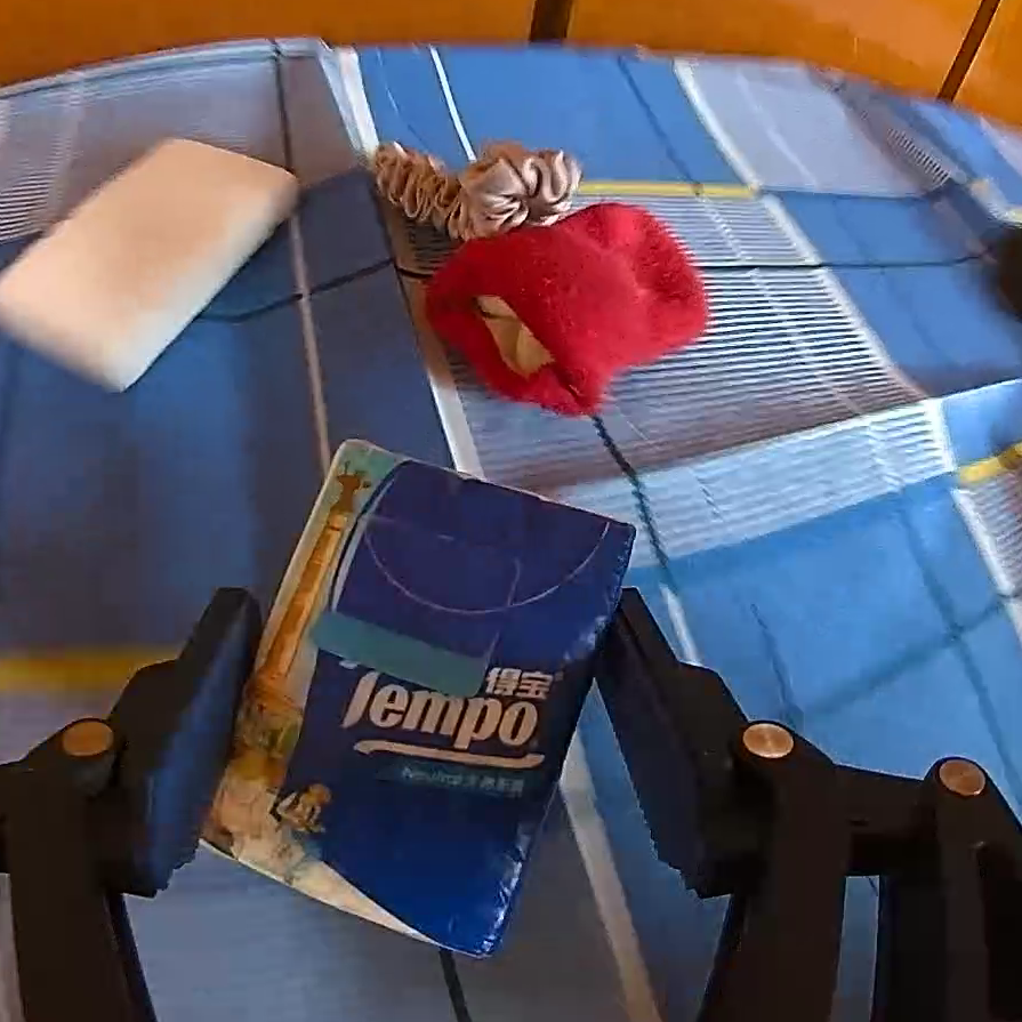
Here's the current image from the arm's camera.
Taking depth into account, what's the distance between the white block near (160, 238) and the beige scrunchie near (509, 186)? Round it.
0.10m
For my lab report, what is the width of the red fuzzy sock? Round it.
0.05m
Say which is more distant from the camera: the white block or the blue Tempo tissue pack.
the white block
Estimate the true distance between the blue Tempo tissue pack near (440, 614) and the blue plaid sheet near (922, 563). Round it.
0.17m
What is the distance between the camera and the blue plaid sheet? Round it.
0.17m
